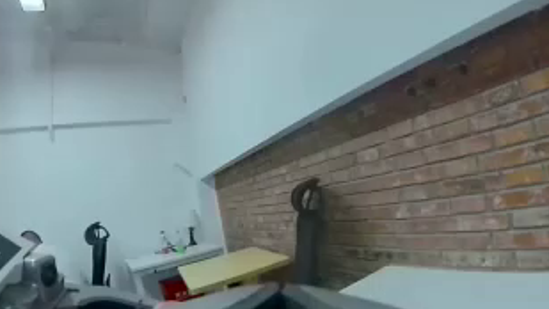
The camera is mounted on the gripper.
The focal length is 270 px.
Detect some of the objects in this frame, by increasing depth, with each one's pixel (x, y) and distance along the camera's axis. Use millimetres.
1. yellow table: [240, 267], 1399 mm
2. white table: [144, 270], 1588 mm

